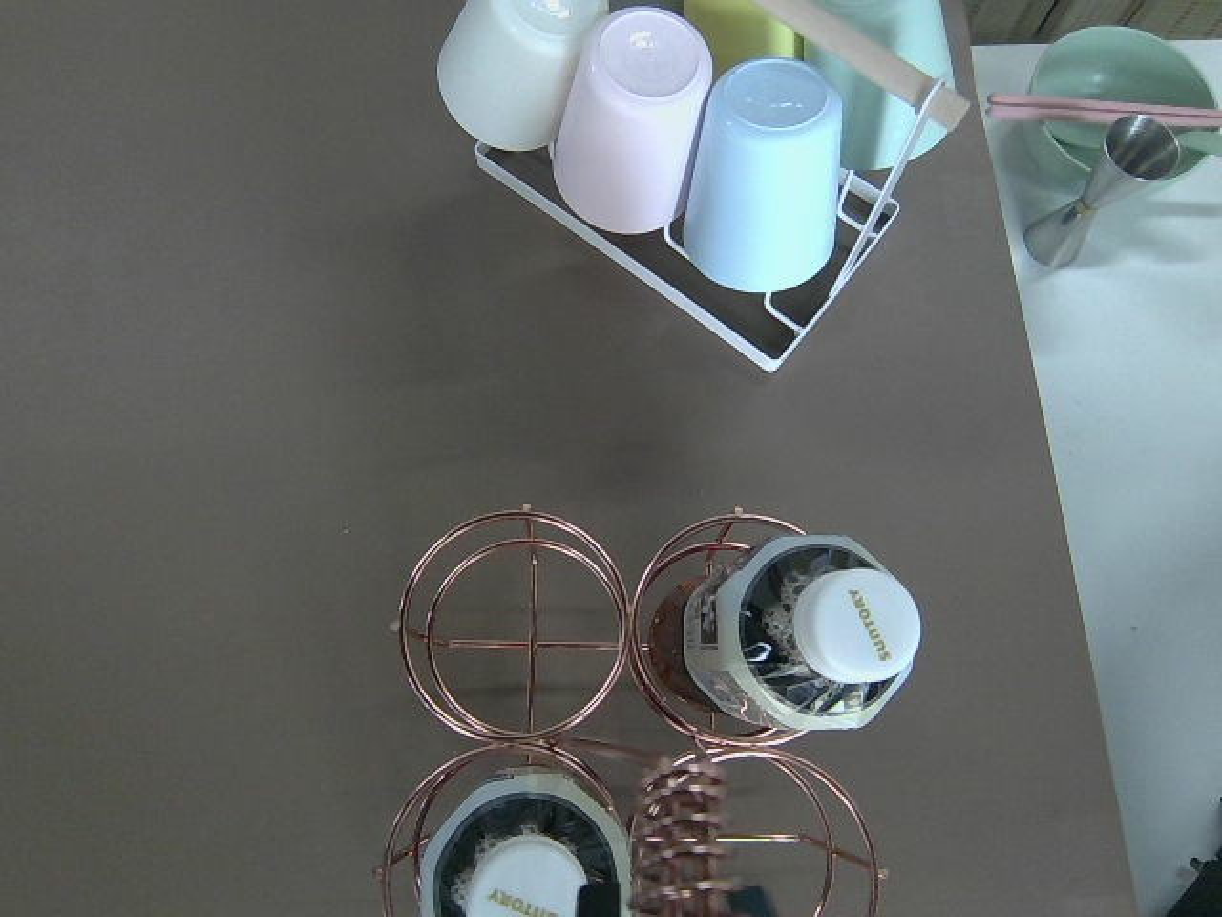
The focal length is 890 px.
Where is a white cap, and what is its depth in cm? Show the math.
Pixel: (854, 616)
Edges: (795, 625), (919, 625)
Span in the image = 919 − 795 = 124 px
Actual span ≈ 3.8 cm
Depth = focal length × actual span ÷ span in the image = 890 × 3.8 ÷ 124 = 27.3 cm
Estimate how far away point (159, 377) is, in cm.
51.0
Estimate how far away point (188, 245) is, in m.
0.534
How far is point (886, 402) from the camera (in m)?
0.511
